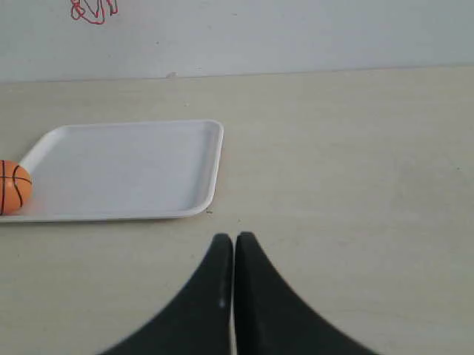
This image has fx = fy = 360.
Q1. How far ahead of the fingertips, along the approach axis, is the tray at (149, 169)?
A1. Roughly 32.3 cm ahead of the tips.

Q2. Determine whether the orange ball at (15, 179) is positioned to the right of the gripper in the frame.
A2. no

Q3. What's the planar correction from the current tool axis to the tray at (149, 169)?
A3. Move the gripper 10.4 cm to the left and 9.5 cm down.

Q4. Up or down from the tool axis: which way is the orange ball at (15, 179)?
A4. It's down.

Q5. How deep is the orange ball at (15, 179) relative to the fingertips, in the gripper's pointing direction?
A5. 26.4 cm forward.

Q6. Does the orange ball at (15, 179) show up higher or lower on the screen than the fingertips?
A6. In the frame, the orange ball at (15, 179) appears higher than the fingertips.

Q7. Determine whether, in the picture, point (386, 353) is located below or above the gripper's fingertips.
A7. Point (386, 353) appears below the gripper's fingertips in the picture.

